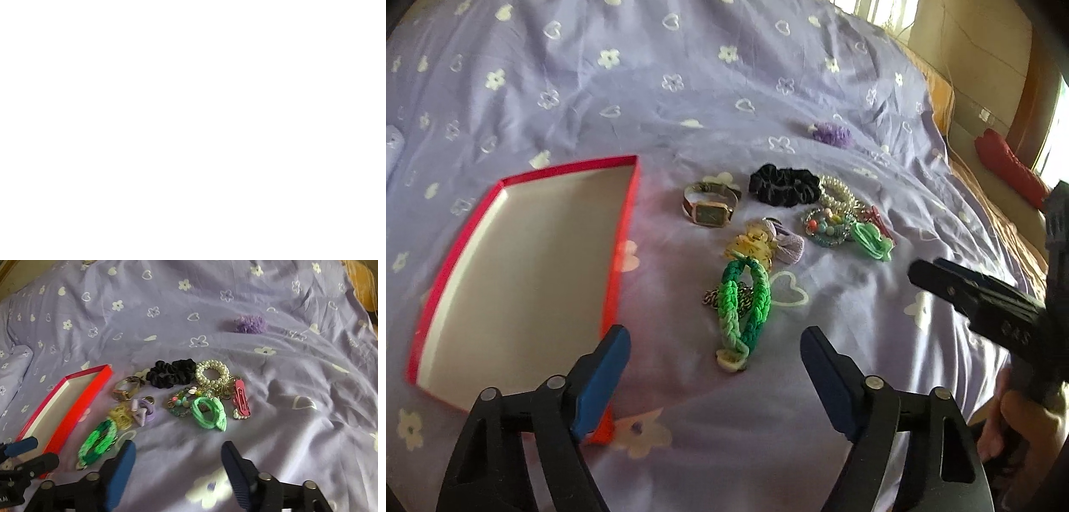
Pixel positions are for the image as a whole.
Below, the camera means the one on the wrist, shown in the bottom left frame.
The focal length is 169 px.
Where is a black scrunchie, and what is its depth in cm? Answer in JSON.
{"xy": [171, 373], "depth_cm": 28.1}
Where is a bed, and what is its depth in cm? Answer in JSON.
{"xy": [146, 301], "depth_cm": 50.7}
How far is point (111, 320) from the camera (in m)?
0.533
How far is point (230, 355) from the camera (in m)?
0.282
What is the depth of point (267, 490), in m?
0.062
